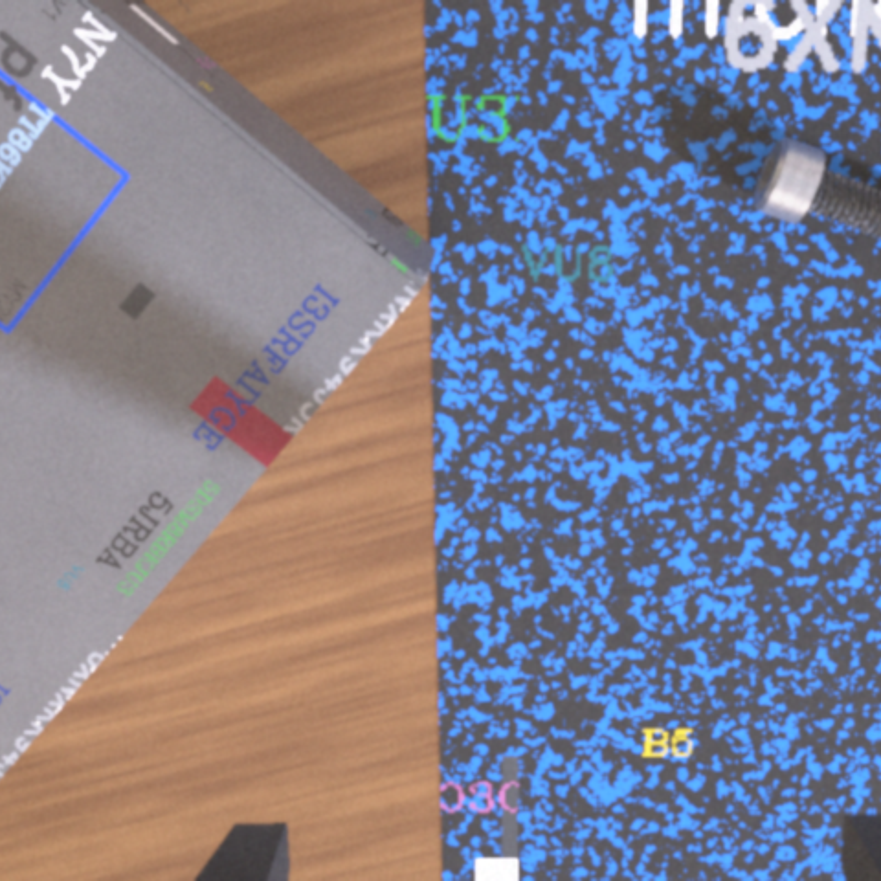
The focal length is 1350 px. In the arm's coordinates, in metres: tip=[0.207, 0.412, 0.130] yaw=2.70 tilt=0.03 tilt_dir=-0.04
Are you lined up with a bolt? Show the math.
Bolt: at (845, 200)
Spot straight below the gripper: (556, 613)
Offset right in the image ≈ 0.045 m
Offset up in the image ≈ 0.078 m
Image right, in the arm's axes = (cos(yaw), sin(yaw)) = (cos(2.70), sin(2.70)) = (-0.904, 0.427)
Image up, in the arm's axes = (-sin(yaw), cos(yaw)) = (-0.427, -0.904)
Move = offset right × image right + offset up × image up = 0.045 × (-0.904, 0.427) + 0.078 × (-0.427, -0.904) = (-0.074, -0.051) m
Goal = tip + move = (0.207, 0.412) + (-0.074, -0.051) = (0.133, 0.361) m
Distance to move = √((-0.074)² + (-0.051)²) = 0.090 m
Lined up (within 0.02 m)? 0.090 ≥ 0.02, so no
